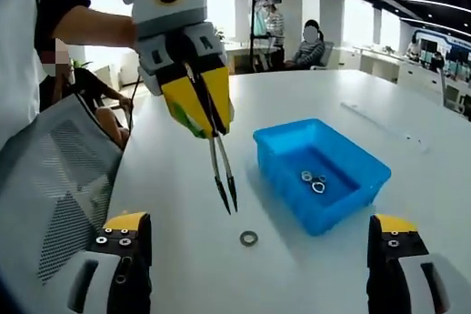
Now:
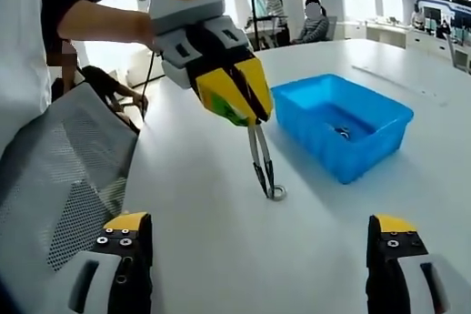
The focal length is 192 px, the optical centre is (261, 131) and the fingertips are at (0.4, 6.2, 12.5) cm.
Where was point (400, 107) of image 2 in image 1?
[379, 166]
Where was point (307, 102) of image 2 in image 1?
[289, 146]
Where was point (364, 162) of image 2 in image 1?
[334, 219]
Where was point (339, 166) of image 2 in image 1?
[310, 219]
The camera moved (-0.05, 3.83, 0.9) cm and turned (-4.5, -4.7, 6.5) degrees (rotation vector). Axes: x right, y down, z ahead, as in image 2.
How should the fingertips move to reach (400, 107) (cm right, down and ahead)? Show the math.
Match in image 1: (379, 166)
Lens distortion: too large to triangulate
Depth ≈ 19.0 cm
Right of the camera ≈ 17.0 cm
Down from the camera ≈ -2.9 cm
Offset = (right, down, depth) − fingertips = (17.0, -2.9, 19.0) − (0.4, 6.2, 12.5) = (16.6, -9.1, 6.5) cm
Between the fingers? no
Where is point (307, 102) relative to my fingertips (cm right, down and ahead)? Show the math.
Match in image 1: (289, 146)
Lens distortion: small
With the camera's turn undone = (289, 146) rotated by (4.5, 4.7, -6.5) degrees = (306, 127)
Shift in y = 127 − 102 = 25 px
Pixels from centre = 127 − 131 = -4 px
Depth = (focal length × move down − pixels from centre × move ahead) ÷ shift = (192 × 3.83 − (-4) × 0.9) ÷ 25 = (735.36 − (-3.6)) ÷ 25 = 738.96 ÷ 25 = 29.6 cm
Right of the camera ≈ 7.3 cm
Down from the camera ≈ -4.6 cm
Offset = (right, down, depth) − fingertips = (7.3, -4.6, 29.6) − (0.4, 6.2, 12.5) = (6.9, -10.8, 17.1) cm
Between the fingers? no
